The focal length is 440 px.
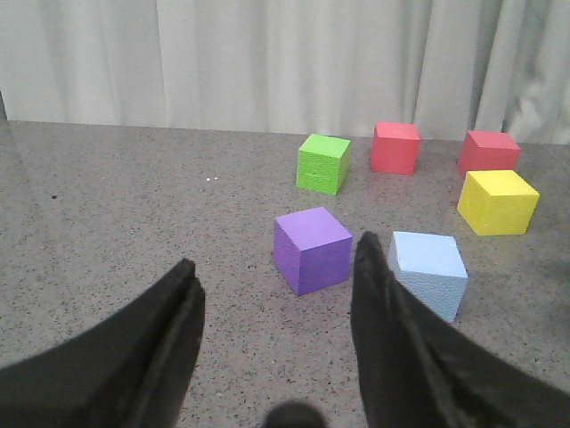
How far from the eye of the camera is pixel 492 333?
1.361 ft

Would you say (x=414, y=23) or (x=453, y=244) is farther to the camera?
(x=414, y=23)

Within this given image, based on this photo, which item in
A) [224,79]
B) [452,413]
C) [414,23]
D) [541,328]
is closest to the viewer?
[452,413]

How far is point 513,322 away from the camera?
42.8 cm

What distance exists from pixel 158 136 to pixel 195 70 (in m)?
0.130

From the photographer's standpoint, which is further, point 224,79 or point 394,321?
point 224,79

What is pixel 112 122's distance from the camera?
803mm

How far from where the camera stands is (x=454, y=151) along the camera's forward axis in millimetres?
757

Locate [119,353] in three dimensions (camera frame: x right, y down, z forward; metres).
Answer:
(-0.027, 0.025, 0.070)

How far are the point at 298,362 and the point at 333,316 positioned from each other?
0.206ft

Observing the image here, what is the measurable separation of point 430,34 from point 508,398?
717mm

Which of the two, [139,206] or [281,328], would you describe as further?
[139,206]

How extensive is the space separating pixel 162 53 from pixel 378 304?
71.9cm

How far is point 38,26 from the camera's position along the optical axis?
2.389 ft

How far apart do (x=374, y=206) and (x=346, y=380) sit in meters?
0.276

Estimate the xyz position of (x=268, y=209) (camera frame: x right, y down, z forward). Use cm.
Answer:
(-2.3, 2.1, 58.1)

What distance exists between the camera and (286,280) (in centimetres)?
46.5

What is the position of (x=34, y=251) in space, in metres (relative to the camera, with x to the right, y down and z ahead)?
(-0.282, 0.064, 0.494)

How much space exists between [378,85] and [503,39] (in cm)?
20.3

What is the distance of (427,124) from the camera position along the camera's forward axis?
781mm

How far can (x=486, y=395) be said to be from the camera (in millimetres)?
63

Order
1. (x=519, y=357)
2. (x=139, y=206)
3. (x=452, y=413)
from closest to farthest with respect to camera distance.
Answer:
1. (x=452, y=413)
2. (x=519, y=357)
3. (x=139, y=206)

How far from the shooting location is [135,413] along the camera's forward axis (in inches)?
2.91
